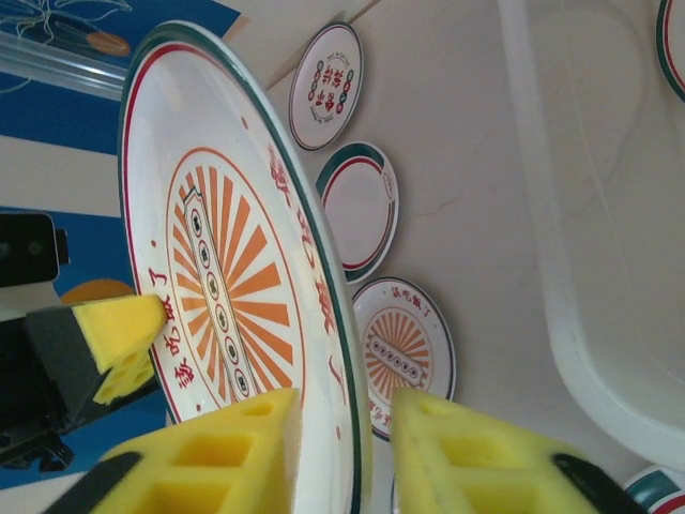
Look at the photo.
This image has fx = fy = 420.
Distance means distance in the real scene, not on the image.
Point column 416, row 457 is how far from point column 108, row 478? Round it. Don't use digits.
Four centimetres
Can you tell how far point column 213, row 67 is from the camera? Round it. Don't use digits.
Eleven centimetres
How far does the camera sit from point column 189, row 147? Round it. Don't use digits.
Fifteen centimetres
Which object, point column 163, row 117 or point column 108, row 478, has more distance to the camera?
Point column 163, row 117
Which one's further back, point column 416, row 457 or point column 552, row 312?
Point column 552, row 312
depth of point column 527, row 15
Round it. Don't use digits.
Eighteen centimetres
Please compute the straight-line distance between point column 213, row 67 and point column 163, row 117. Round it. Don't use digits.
Six centimetres
